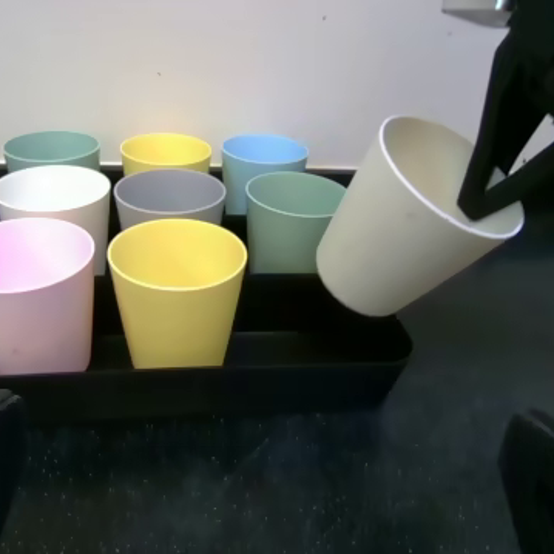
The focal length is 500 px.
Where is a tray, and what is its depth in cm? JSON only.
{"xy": [321, 377], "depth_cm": 29.2}
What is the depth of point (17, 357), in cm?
27.5
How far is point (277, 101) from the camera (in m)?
0.484
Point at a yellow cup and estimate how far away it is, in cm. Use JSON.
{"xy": [178, 258], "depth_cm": 32.9}
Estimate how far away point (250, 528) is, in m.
0.243
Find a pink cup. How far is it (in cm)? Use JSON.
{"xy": [17, 267], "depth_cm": 30.9}
